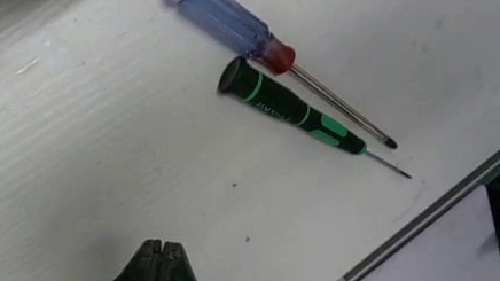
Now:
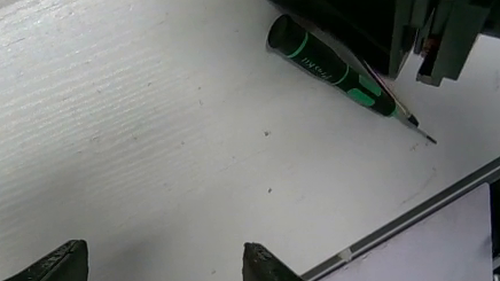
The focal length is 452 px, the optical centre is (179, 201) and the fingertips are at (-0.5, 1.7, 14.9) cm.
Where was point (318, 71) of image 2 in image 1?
[276, 114]
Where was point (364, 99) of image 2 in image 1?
[329, 139]
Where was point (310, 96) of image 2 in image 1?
[274, 139]
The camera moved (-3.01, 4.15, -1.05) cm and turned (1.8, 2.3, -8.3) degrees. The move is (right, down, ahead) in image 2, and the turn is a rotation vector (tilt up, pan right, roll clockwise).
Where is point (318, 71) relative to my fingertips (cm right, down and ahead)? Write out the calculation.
Same point in image 1: (276, 114)
Lens distortion: small
With the camera's turn undone = (276, 114) rotated by (-1.8, -2.3, 8.3) degrees = (267, 143)
Shift in y = 143 - 71 = 72 px
Pixels from centre = 143 - 201 = -58 px
Depth = (focal length · move down - pixels from centre · move ahead) / shift = (452 · 4.15 - (-58) · (-1.05)) / 72 = (1875.8 - 60.9) / 72 = 1814.9 / 72 = 25.2 cm
Right of the camera = (x - centre x) · depth / focal length = (318 - 179) · 25.2 / 452 = 7.7 cm
Down from the camera = (y - centre y) · depth / focal length = (71 - 201) · 25.2 / 452 = -7.2 cm
Offset = (right, down, depth) - fingertips = (7.7, -7.2, 25.2) - (-0.5, 1.7, 14.9) = (8.2, -8.9, 10.3) cm
Between the fingers? no
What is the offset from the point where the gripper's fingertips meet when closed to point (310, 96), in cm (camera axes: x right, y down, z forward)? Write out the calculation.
Same point in image 1: (274, 139)
Lens distortion: small
With the camera's turn undone = (274, 139) rotated by (-1.8, -2.3, 8.3) degrees = (262, 167)
Shift in y = 167 - 96 = 71 px
Pixels from centre = 167 - 201 = -34 px
Depth = (focal length · move down - pixels from centre · move ahead) / shift = (452 · 4.15 - (-34) · (-1.05)) / 71 = (1875.8 - 35.7) / 71 = 1840.1 / 71 = 25.9 cm
Right of the camera = (x - centre x) · depth / focal length = (310 - 179) · 25.9 / 452 = 7.5 cm
Down from the camera = (y - centre y) · depth / focal length = (96 - 201) · 25.9 / 452 = -6.0 cm
Offset = (right, down, depth) - fingertips = (7.5, -6.0, 25.9) - (-0.5, 1.7, 14.9) = (8.0, -7.7, 11.0) cm
Between the fingers? no
